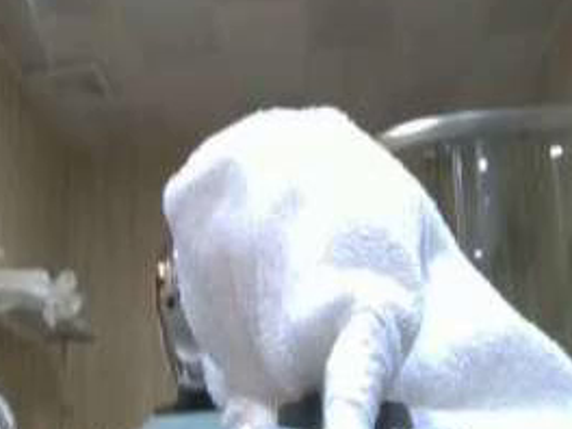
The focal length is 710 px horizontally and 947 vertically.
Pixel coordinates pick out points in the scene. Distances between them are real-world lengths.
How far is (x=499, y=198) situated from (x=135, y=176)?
1464mm

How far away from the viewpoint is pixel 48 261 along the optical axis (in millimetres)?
2630

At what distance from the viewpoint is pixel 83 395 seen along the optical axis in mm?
2756

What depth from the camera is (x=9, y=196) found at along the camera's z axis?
231.6 centimetres

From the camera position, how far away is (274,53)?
2.449 metres

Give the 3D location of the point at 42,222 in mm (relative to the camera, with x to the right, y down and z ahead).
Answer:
(-888, 17, 2586)

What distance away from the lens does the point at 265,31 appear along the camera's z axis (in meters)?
2.330

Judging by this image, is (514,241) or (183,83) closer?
(514,241)

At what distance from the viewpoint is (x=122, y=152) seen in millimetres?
2902

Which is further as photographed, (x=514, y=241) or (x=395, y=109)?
(x=395, y=109)

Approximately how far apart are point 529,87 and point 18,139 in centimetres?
194.8

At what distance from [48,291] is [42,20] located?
2.064 ft

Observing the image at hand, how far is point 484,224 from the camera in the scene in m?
2.189

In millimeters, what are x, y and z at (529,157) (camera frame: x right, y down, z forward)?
(763, -137, 2167)

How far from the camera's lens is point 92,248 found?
284.5cm

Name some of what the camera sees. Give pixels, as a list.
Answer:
- towel [332,280]

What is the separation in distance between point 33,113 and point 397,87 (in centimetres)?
135.3
